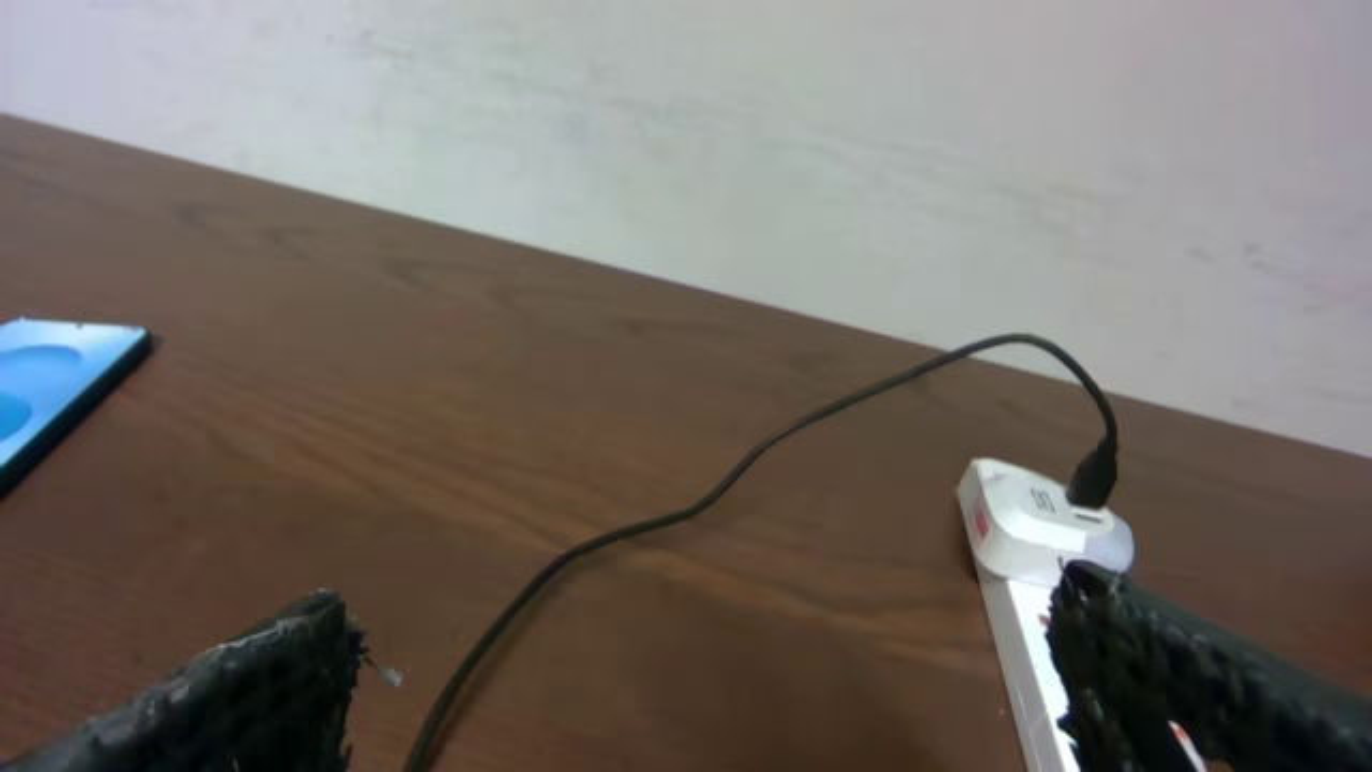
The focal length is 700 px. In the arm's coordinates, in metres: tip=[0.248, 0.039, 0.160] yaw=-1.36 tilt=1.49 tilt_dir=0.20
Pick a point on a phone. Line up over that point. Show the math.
Phone: at (69, 361)
Where the gripper would land: below the image
Gap right in the image ≈ -0.309 m
Gap up in the image ≈ 0.259 m
Image right, in the arm's axes = (cos(yaw), sin(yaw)) = (cos(-1.36), sin(-1.36)) = (0.209, -0.978)
Image up, in the arm's axes = (-sin(yaw), cos(yaw)) = (0.978, 0.209)
Move = gap right × image right + gap up × image up = -0.309 × (0.209, -0.978) + 0.259 × (0.978, 0.209) = (0.189, 0.356) m
Goal = tip + move = (0.248, 0.039) + (0.189, 0.356) = (0.437, 0.395) m
Length of the move = √(0.189² + 0.356²) = 0.403 m
Lined up already (within 0.02 m)? 0.403 ≥ 0.02, so no
